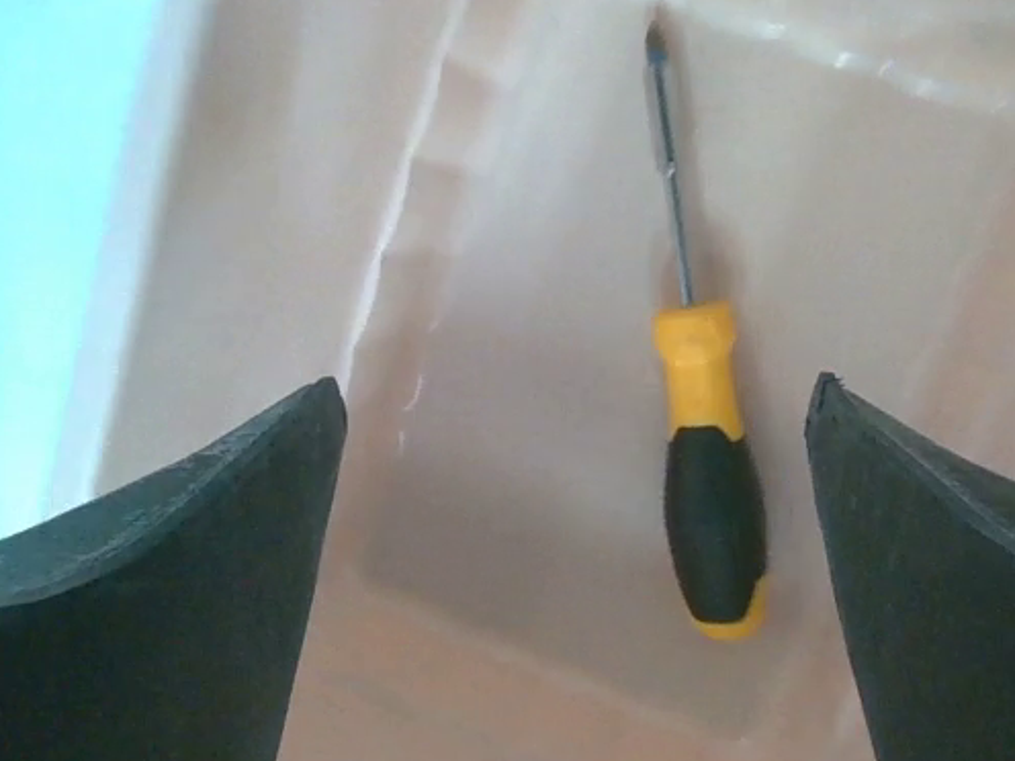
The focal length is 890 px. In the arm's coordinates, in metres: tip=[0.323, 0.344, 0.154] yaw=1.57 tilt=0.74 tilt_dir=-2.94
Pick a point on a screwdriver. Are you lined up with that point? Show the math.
Screwdriver: at (696, 373)
Where the gripper would land if lowered vertically: (658, 275)
Offset right in the image ≈ 0.015 m
Offset up in the image ≈ -0.030 m
Image right, in the arm's axes = (cos(yaw), sin(yaw)) = (cos(1.57), sin(1.57)) = (0.001, 1.000)
Image up, in the arm's axes = (-sin(yaw), cos(yaw)) = (-1.000, 0.001)
Move = offset right × image right + offset up × image up = 0.015 × (0.001, 1.000) + (-0.030) × (-1.000, 0.001) = (0.030, 0.015) m
Goal = tip + move = (0.323, 0.344) + (0.030, 0.015) = (0.353, 0.359) m
Length of the move = √(0.030² + 0.015²) = 0.034 m
Lined up (within 0.02 m)? 0.034 ≥ 0.02, so no
